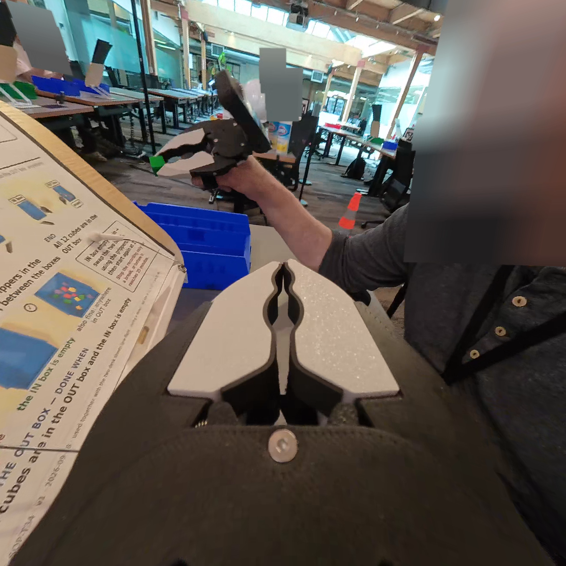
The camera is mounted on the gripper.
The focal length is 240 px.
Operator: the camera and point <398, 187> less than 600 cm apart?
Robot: yes
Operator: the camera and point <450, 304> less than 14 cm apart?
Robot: no
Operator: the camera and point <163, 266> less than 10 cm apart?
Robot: no
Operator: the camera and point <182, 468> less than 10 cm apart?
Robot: yes
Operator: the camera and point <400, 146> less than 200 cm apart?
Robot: no
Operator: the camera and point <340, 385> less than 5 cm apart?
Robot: no
